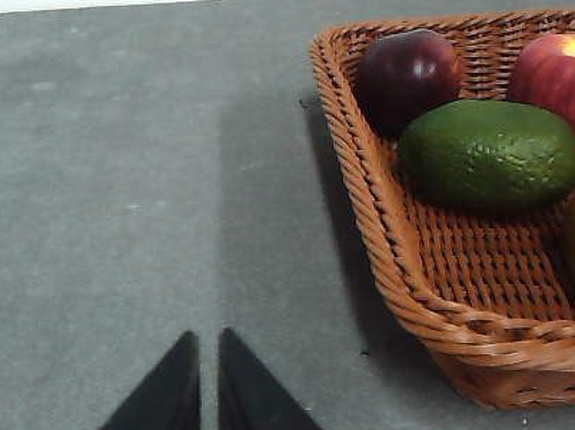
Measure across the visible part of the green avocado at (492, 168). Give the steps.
Actual size ~ 5.4 cm
Opposite edges: (492, 100), (492, 212)
Size in pixels = 212 - 100 = 112 px
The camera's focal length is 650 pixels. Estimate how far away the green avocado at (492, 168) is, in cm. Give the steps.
Depth = focal length * actual size / size in pixels = 650 * 5.4 / 112 = 31.3 cm
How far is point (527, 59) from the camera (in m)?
0.342
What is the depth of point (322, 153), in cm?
41.2
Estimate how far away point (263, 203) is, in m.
0.370
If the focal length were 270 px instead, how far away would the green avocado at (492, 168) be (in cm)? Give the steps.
Depth = focal length * actual size / size in pixels = 270 * 5.4 / 112 = 13.0 cm
